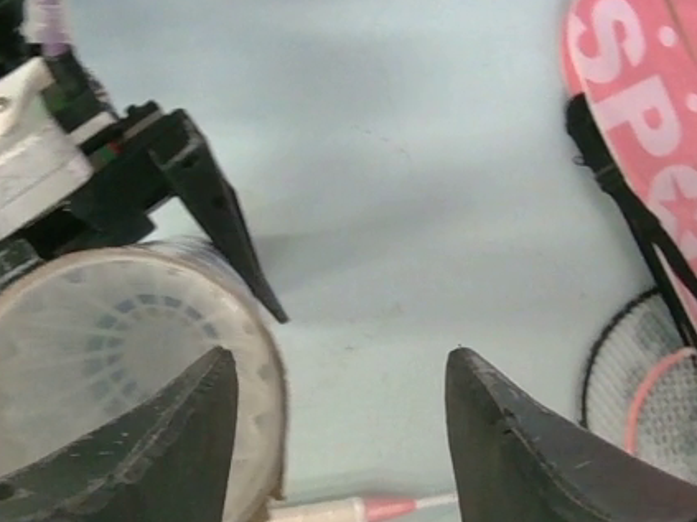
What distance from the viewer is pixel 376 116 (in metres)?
0.613

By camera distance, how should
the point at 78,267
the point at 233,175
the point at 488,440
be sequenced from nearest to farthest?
the point at 488,440 → the point at 78,267 → the point at 233,175

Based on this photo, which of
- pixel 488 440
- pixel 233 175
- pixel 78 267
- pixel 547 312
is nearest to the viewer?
pixel 488 440

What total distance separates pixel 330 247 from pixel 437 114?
16.3cm

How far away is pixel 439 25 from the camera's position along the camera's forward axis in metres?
0.650

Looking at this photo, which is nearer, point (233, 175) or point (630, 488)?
point (630, 488)

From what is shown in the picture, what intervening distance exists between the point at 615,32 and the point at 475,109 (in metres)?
0.175

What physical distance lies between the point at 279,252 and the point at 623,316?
0.332 metres

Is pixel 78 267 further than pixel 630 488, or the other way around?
pixel 78 267

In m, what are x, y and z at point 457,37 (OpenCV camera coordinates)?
(0.100, -0.205, 0.655)

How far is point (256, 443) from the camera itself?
5.86 inches

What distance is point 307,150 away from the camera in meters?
0.584

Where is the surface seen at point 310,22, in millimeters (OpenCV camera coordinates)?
(-32, -203, 606)

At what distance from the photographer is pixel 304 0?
1.990 ft

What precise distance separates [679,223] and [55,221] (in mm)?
596

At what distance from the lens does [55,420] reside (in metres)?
0.146

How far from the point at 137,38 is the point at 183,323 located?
46.1 cm

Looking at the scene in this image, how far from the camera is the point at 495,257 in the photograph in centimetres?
62.9

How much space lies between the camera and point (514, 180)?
25.63 inches

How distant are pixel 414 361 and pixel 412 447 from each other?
0.069 m

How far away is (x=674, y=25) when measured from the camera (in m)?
0.726

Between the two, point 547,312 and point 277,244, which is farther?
point 547,312

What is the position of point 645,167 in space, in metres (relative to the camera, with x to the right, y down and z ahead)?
(0.285, -0.090, 0.685)
